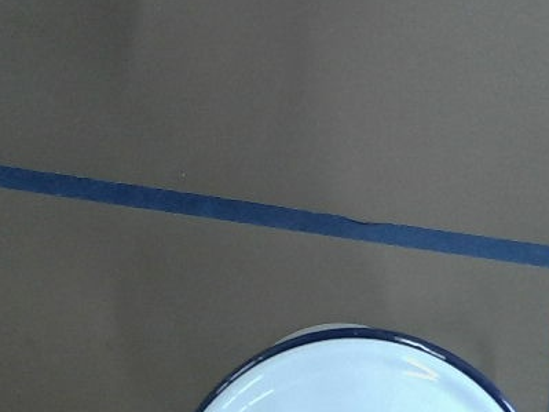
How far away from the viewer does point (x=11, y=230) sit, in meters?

About 0.288 m.

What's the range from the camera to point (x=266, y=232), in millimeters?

About 281 mm.

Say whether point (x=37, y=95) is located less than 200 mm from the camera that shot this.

Nope.

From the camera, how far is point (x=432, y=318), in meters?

About 0.273 m.

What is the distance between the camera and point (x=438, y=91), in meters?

About 0.282 m.

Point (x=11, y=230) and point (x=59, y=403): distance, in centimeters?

About 7.8 cm.

